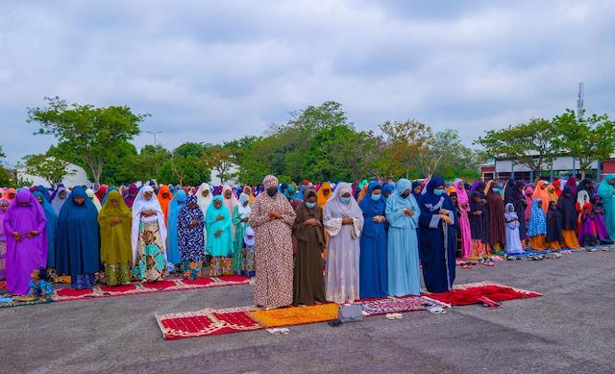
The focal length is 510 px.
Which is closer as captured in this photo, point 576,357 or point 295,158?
point 576,357

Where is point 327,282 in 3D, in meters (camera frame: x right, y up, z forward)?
(0.29, -1.39, 7.46)

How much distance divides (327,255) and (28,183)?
29544mm

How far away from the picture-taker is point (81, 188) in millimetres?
8656

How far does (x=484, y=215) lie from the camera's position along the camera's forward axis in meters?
11.7

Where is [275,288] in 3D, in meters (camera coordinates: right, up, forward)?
(-0.44, -1.40, 7.00)

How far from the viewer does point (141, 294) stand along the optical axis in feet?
26.6

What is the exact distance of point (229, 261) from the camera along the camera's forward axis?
9828mm

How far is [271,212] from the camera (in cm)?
702

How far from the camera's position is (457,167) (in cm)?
5794

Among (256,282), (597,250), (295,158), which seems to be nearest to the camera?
(256,282)

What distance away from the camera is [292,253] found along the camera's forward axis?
723 cm

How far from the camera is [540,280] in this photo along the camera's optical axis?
8.86m

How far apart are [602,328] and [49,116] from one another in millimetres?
30037

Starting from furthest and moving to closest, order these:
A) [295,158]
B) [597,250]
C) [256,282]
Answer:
[295,158] > [597,250] > [256,282]

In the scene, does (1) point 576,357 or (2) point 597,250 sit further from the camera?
(2) point 597,250

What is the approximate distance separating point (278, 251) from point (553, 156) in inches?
1201

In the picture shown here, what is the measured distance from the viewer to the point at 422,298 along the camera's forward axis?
7328mm

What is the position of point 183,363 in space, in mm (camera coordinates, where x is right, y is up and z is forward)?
(-1180, -1676, 4828)

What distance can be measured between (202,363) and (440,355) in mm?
2299

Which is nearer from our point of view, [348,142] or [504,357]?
[504,357]

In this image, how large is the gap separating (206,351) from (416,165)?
1435 inches

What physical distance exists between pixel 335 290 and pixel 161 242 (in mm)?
3406
